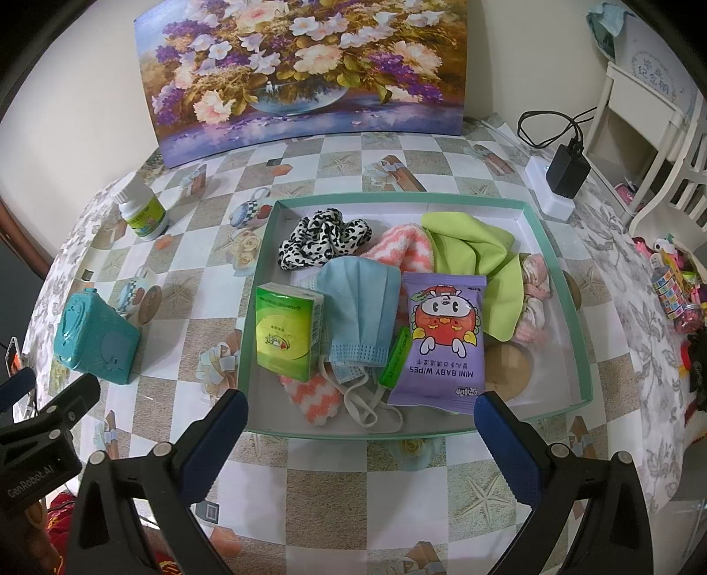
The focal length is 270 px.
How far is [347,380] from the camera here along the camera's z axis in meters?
0.193

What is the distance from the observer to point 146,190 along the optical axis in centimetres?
26.3

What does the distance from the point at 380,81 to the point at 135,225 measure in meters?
0.433

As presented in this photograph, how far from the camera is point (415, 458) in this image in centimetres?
18.3

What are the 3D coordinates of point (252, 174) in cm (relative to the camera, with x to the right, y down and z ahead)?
(-16.0, -20.9, 35.3)

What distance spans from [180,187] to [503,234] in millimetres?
498

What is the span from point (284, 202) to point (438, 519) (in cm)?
33.3

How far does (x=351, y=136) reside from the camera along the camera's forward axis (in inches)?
15.26

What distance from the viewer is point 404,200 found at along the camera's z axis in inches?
10.76

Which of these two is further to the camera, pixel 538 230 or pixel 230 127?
pixel 230 127

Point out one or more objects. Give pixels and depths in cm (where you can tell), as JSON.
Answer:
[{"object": "shallow teal-rimmed tray", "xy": [564, 295], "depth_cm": 21.2}, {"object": "pink-and-white fuzzy sock", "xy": [407, 248], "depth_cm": 23.2}, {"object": "blue face mask", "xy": [358, 310], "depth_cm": 18.9}, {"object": "flower painting", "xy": [305, 71]}, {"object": "black-and-white scrunchie", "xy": [322, 239], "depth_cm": 23.0}, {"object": "white pill bottle", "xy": [142, 213], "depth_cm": 26.9}]

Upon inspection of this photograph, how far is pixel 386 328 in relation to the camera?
190 mm

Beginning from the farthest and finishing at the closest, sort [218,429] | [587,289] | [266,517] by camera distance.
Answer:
[587,289] > [266,517] > [218,429]

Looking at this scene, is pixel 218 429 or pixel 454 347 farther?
pixel 454 347

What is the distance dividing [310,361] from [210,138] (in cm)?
48.0

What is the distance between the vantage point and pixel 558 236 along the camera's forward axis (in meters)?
0.277

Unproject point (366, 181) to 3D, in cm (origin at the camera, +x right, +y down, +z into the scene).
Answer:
(1.1, -16.8, 32.1)

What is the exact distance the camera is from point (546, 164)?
0.307m
